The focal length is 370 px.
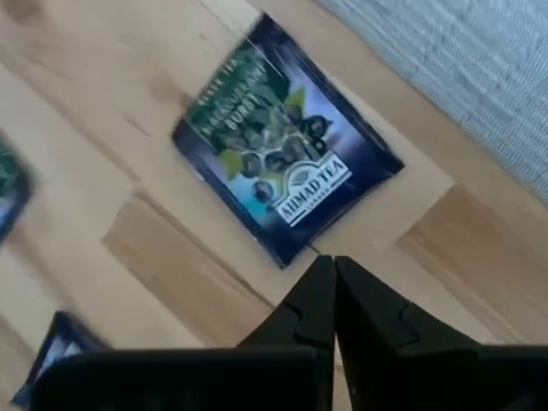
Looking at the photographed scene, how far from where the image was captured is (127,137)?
0.609 ft

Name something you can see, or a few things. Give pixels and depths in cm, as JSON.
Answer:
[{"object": "lone dark packet", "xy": [283, 161], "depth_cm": 15.7}]

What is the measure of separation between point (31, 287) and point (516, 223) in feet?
0.841

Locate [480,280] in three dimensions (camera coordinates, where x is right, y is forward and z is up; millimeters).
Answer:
(79, 136, -29)

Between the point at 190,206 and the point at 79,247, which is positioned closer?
the point at 190,206

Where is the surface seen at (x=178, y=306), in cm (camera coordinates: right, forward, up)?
(-4.8, 19.2, -5.1)

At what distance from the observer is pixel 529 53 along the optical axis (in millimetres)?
118

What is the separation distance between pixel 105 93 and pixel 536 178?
0.624ft

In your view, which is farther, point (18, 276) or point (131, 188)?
point (18, 276)

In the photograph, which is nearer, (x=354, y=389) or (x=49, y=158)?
(x=354, y=389)

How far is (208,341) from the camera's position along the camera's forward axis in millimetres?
189

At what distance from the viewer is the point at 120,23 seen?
0.176 metres

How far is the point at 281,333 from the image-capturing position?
6.2cm

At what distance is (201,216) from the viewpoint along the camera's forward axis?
0.178 m

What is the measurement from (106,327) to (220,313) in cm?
7.5

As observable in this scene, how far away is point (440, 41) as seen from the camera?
0.419ft

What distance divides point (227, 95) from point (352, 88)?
0.176 feet

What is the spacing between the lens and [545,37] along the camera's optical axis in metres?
0.116
